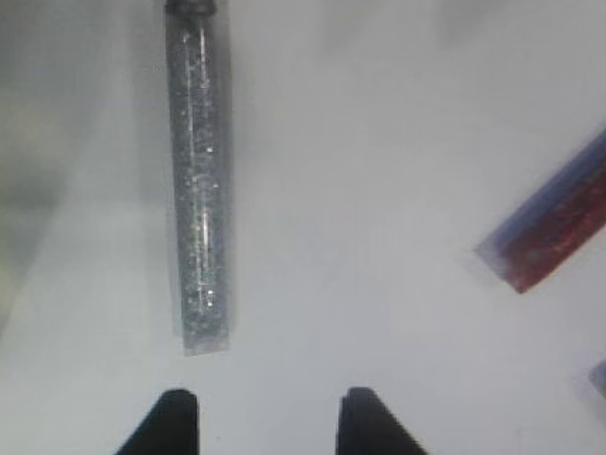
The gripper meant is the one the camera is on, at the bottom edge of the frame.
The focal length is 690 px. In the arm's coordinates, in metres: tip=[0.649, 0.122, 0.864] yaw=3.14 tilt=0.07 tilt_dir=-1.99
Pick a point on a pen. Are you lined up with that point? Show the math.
Pen: pixel (196, 193)
Spot straight below the gripper: (255, 267)
Offset right in the picture ≈ -0.017 m
Offset up in the picture ≈ 0.022 m
Picture right, in the arm's axes = (cos(yaw), sin(yaw)) = (cos(3.14), sin(3.14)) = (-1.000, 0.002)
Picture up, in the arm's axes = (-sin(yaw), cos(yaw)) = (-0.002, -1.000)
Move = offset right × picture right + offset up × picture up = -0.017 × (-1.000, 0.002) + 0.022 × (-0.002, -1.000) = (0.017, -0.022) m
Target = tip + move = (0.649, 0.122) + (0.017, -0.022) = (0.666, 0.100) m
Distance to move = √(0.017² + (-0.022)²) = 0.028 m
Lined up (within 0.02 m)? 0.028 ≥ 0.02, so no
